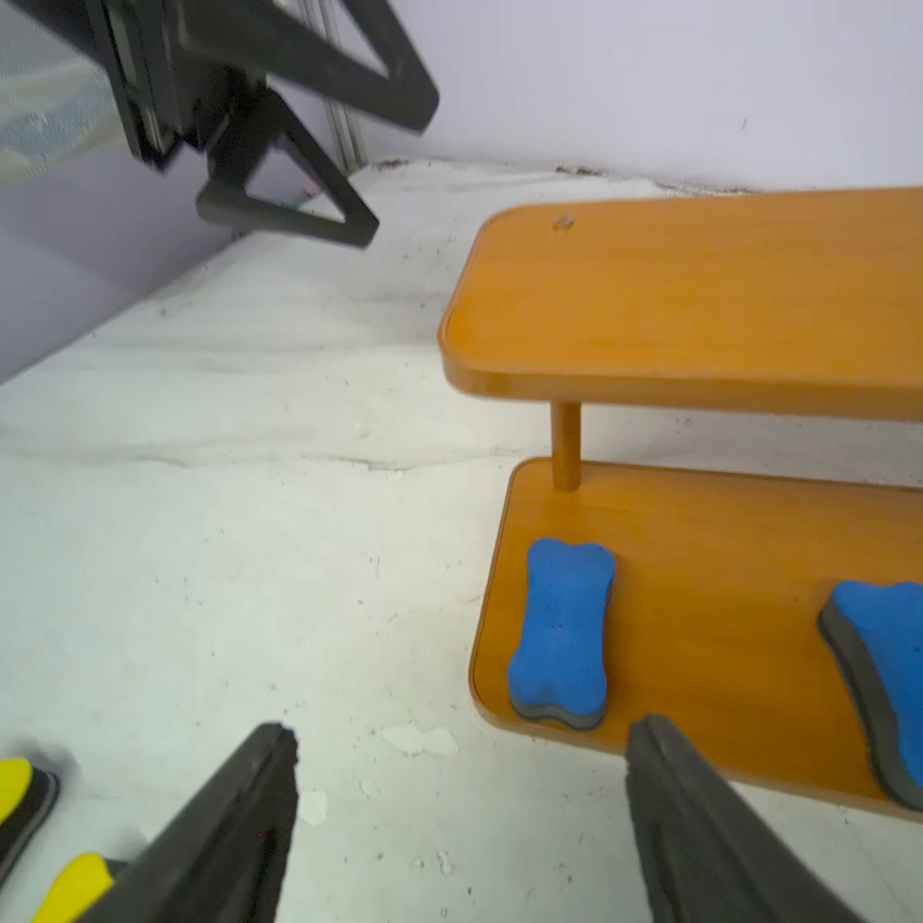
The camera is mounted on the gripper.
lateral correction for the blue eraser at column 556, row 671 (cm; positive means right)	+3.6
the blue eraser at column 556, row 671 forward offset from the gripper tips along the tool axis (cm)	7.9
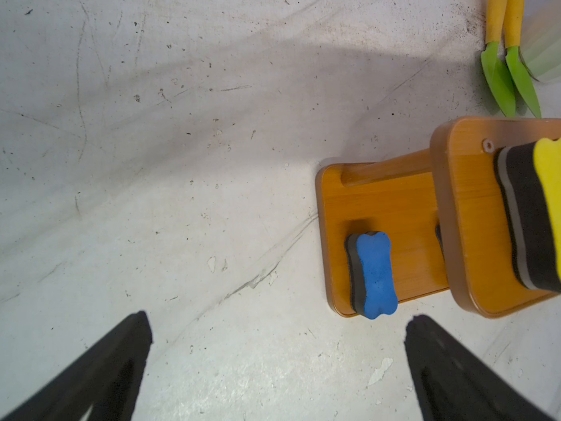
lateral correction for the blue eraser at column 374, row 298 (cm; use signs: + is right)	+8.3
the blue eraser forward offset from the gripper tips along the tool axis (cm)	10.6
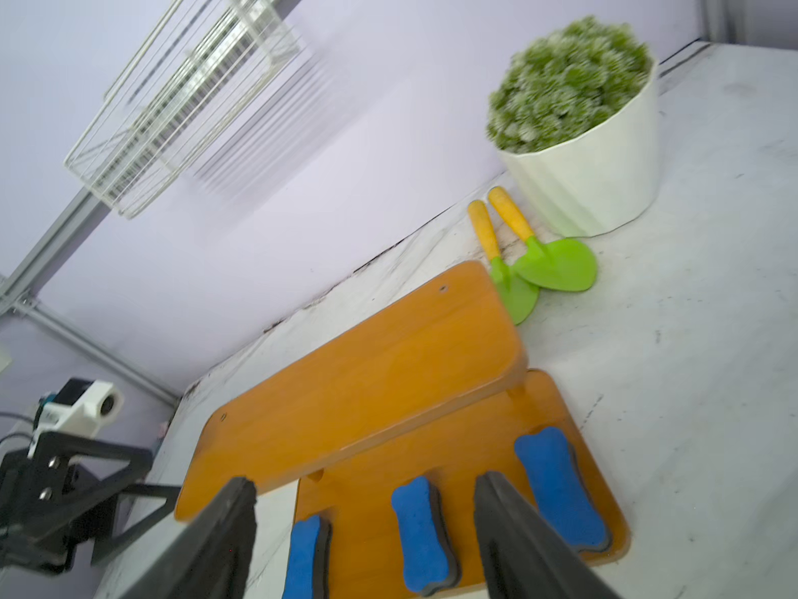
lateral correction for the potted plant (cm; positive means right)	+18.1
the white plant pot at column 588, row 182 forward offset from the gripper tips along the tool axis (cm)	26.5
